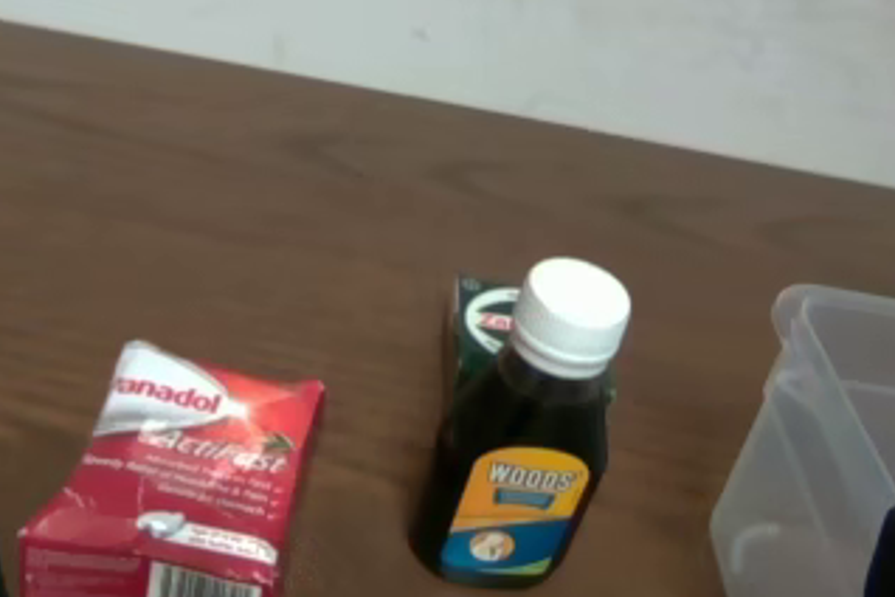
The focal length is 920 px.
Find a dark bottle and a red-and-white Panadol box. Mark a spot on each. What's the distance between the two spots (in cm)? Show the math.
Dark bottle: pixel (524, 432), depth ≈ 25.8 cm
Red-and-white Panadol box: pixel (156, 542), depth ≈ 24.6 cm
Offset across the image ≈ 10.4 cm
Depth offset = 25.8 - 24.6 = 1.2 cm
Straight-line distance = √(offset across the image² + depth offset²) = √(10.4² + 1.2²) = 10.5 cm
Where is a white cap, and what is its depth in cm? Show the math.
Pixel: (572, 305)
Edge pixels: (552, 371), (589, 262)
Size in the image = √((589 - 552)² + (371 - 262)²) = 115 px
Physical size ≈ 3.2 cm
Depth = focal length · physical size / size in the image = 920 · 3.2 / 115 = 25.6 cm
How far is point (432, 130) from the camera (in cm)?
57.6
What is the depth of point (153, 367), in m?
0.296
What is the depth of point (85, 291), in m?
0.382
